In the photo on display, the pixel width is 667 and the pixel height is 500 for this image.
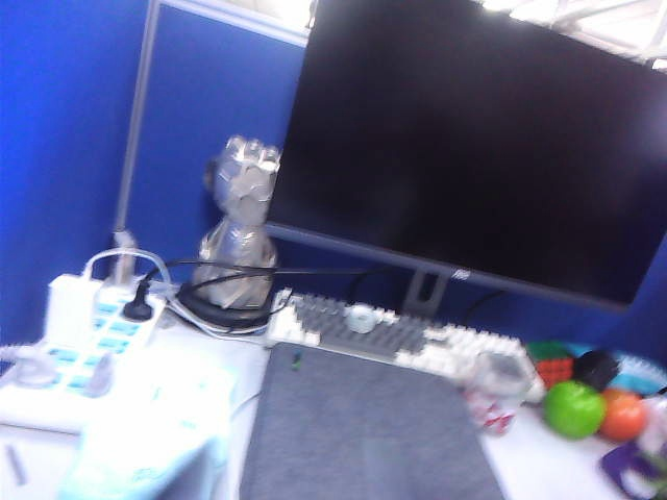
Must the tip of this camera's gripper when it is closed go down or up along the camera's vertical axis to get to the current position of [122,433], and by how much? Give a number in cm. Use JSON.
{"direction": "down", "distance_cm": 11.4}

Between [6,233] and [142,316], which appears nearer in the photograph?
[6,233]

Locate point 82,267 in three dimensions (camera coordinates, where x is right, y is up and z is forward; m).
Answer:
(-0.365, -0.022, 0.669)

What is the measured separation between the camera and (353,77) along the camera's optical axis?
0.618m

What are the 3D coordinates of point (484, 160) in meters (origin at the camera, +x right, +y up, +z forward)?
(0.202, 0.129, 0.675)

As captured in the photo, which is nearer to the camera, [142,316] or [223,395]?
[223,395]

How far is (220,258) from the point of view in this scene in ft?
2.331

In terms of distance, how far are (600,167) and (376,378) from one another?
45.2 centimetres

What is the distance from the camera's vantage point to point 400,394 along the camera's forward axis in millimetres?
629

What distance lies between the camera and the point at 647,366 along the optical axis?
2.808 ft

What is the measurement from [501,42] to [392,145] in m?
0.195

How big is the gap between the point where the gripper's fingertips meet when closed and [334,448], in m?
0.436

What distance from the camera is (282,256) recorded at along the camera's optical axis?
2.660 feet

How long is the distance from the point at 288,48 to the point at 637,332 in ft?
2.807

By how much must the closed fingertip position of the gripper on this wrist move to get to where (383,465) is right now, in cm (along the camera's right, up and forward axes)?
(5.2, -18.5, 40.0)

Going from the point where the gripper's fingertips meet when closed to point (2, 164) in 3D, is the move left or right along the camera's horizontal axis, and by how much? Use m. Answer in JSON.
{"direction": "left", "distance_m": 0.285}

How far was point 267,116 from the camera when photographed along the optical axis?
0.756 meters

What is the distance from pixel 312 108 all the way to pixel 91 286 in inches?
13.48

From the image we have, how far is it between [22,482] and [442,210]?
0.566 meters

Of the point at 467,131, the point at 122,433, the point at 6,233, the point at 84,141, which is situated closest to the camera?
the point at 122,433

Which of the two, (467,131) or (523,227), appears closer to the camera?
(467,131)

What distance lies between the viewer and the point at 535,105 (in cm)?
66.2

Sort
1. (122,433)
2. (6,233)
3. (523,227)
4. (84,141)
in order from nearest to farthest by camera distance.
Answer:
(122,433), (6,233), (84,141), (523,227)

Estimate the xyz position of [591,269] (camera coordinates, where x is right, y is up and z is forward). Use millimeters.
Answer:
(393, -28, 752)

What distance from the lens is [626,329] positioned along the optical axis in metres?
0.949

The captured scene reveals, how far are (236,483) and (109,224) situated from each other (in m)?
0.757

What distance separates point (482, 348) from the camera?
79.7 cm
